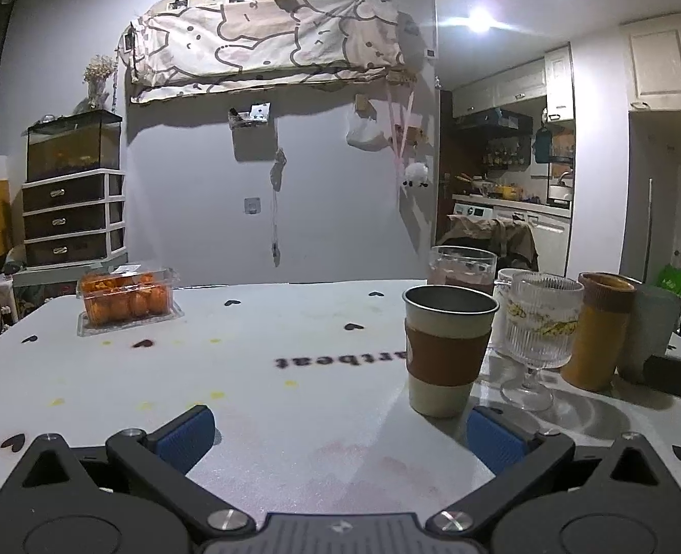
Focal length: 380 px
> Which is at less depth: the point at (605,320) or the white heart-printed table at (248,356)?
point at (605,320)
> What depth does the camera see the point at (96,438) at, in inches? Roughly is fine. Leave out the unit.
10
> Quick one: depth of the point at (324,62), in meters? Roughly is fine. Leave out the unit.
1.19
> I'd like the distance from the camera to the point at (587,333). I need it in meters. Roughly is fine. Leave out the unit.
0.35
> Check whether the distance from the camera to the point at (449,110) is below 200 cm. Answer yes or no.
no
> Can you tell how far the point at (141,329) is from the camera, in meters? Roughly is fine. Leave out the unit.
0.51
